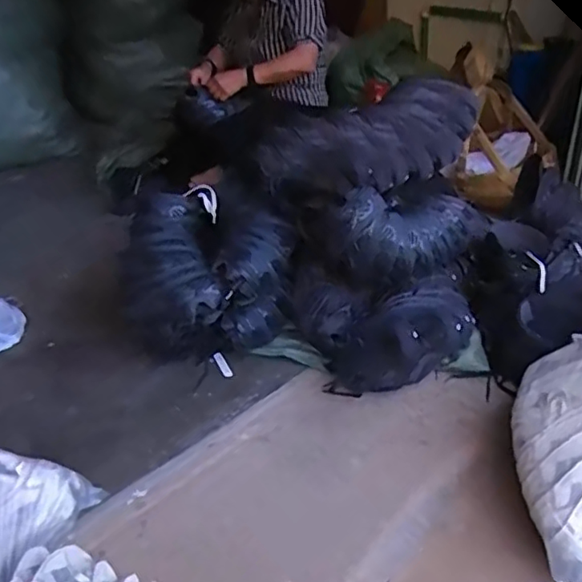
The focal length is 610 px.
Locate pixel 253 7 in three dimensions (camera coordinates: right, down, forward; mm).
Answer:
(-120, -909, 1941)

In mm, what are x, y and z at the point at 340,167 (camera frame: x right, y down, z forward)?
(95, -238, 1169)

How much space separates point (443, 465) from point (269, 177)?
610 mm

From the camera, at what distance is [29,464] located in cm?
88.5

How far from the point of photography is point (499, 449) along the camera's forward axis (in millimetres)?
1033

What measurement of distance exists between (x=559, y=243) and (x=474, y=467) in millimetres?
714

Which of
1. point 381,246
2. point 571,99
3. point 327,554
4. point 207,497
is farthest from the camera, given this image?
point 571,99

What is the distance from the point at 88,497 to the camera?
0.964m

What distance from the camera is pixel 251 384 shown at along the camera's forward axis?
3.973 feet

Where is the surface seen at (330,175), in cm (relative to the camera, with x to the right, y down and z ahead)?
(7.6, -22.2, 116.7)

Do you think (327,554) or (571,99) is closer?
(327,554)

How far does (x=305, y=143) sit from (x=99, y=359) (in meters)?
0.621

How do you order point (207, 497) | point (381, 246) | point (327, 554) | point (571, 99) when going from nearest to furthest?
point (327, 554), point (207, 497), point (381, 246), point (571, 99)

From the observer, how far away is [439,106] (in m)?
1.200

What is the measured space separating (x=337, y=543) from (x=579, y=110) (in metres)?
1.361

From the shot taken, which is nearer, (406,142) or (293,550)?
(293,550)

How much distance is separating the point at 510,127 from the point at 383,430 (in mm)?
1292

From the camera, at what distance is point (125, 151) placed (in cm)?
230.3

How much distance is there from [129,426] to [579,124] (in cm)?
139.8

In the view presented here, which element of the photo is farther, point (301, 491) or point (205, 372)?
point (205, 372)

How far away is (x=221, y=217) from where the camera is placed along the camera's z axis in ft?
4.293

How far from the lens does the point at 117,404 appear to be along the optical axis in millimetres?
1188

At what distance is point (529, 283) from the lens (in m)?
1.250
